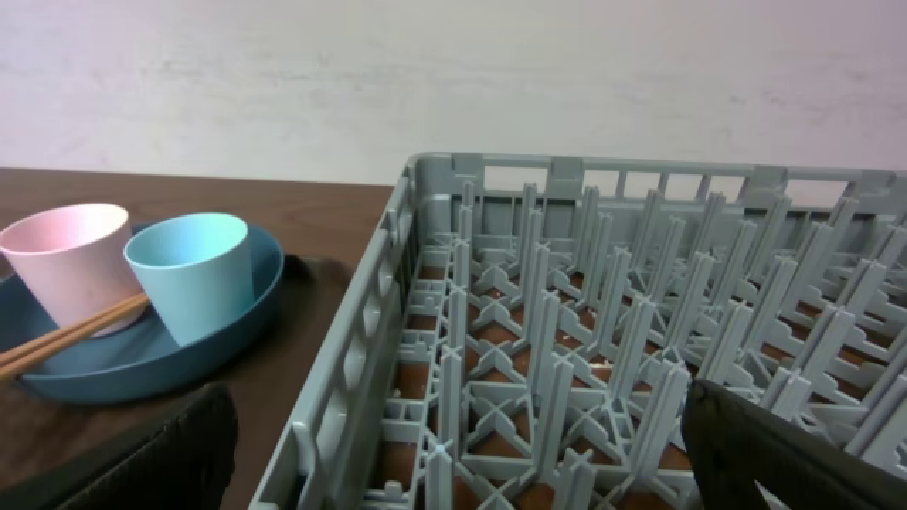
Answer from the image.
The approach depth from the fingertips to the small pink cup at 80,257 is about 7.9 inches.
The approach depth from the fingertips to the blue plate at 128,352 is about 8.0 inches.
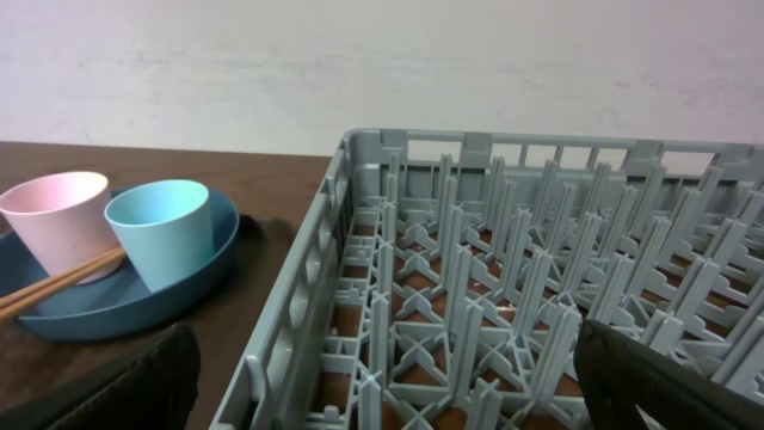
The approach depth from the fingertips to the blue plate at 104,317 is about 5.5 inches.
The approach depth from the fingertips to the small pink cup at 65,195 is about 9.9 inches.
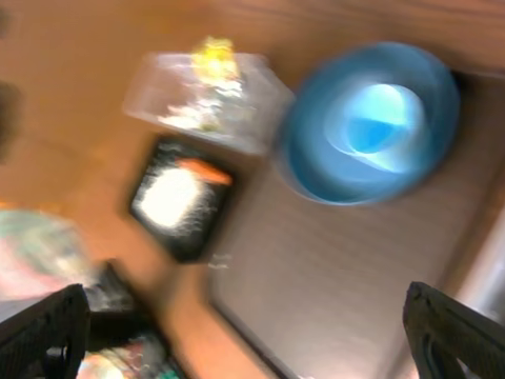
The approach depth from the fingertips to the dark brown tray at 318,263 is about 10.8 inches.
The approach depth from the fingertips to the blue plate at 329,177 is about 13.3 inches.
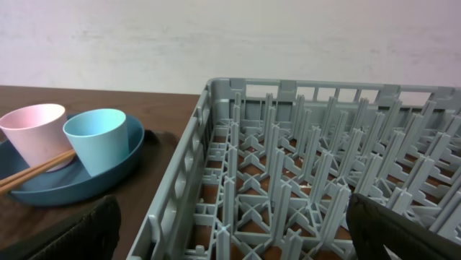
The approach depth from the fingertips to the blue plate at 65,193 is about 5.6 inches.
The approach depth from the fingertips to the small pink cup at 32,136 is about 7.8 inches.
